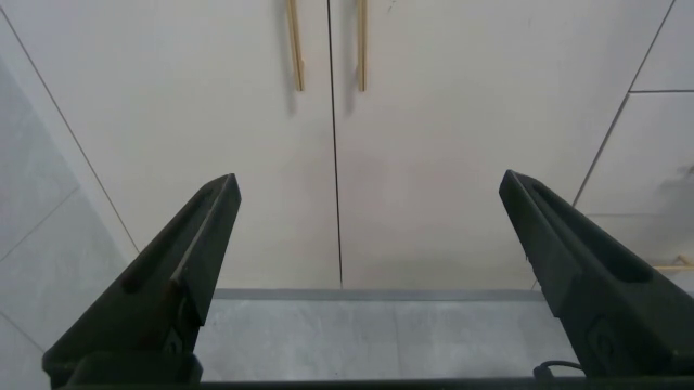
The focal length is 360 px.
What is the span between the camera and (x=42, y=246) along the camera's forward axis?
1.674 ft

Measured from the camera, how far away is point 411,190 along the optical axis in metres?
0.562

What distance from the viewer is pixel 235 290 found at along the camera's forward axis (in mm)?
809

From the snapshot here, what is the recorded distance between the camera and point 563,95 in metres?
0.461

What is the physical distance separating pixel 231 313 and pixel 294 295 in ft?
0.480

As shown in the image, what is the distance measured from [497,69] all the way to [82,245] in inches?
26.71

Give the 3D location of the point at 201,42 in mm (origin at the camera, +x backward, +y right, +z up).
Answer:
(-427, -174, 190)

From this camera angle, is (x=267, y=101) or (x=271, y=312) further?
(x=271, y=312)

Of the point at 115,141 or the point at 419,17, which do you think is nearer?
the point at 419,17

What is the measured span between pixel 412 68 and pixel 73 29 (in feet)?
1.361

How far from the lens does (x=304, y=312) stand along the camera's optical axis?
0.800 m

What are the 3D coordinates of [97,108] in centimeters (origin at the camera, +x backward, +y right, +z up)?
(-48.5, -34.3, 12.5)

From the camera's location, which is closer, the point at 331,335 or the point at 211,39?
the point at 211,39

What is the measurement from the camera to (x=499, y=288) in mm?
716

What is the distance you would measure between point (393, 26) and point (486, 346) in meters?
0.655

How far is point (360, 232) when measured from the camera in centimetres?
62.3

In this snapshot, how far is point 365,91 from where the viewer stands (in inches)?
18.19

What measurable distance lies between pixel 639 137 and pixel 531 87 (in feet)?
0.623

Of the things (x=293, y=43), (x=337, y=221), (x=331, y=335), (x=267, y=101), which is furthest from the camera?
(x=331, y=335)

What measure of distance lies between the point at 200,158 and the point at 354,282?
37.5cm

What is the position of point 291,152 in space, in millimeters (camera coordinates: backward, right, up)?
(-523, -79, 69)

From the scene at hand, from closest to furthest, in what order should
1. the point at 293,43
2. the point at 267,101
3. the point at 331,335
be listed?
the point at 293,43, the point at 267,101, the point at 331,335

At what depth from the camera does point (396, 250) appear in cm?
65.2
